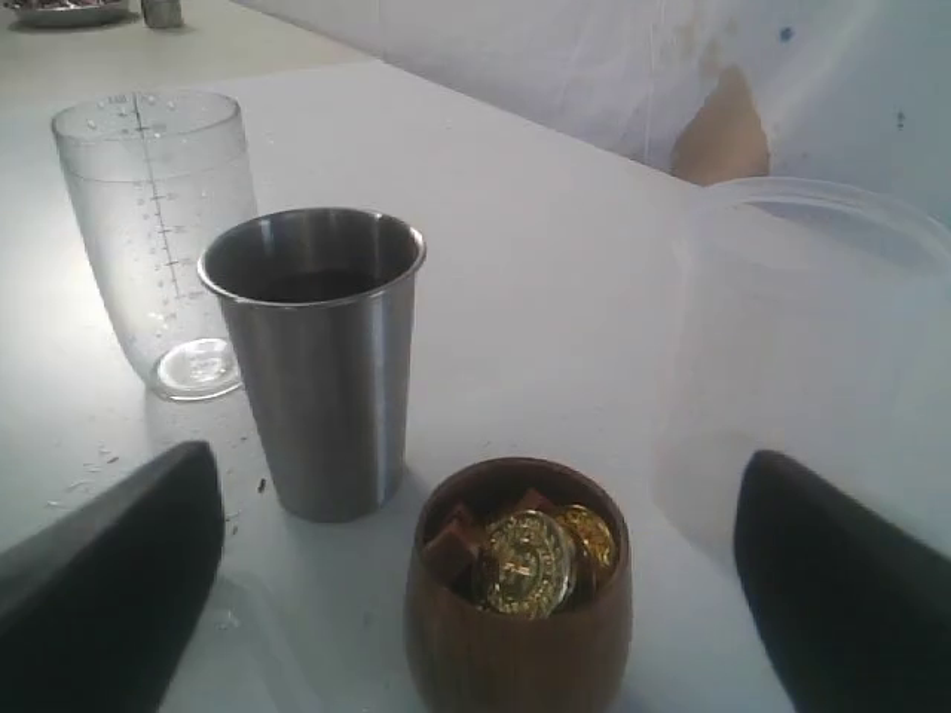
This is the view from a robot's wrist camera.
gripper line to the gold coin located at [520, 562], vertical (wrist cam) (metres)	down: 0.066
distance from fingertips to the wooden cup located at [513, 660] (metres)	0.100
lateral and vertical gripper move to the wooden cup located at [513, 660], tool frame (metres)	right: 0.010; down: 0.083
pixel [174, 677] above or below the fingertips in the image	below
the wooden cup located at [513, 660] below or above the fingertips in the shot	below
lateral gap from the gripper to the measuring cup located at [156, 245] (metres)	left: 0.154
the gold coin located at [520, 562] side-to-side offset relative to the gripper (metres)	right: 0.013
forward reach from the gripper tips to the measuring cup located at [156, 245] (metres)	0.253
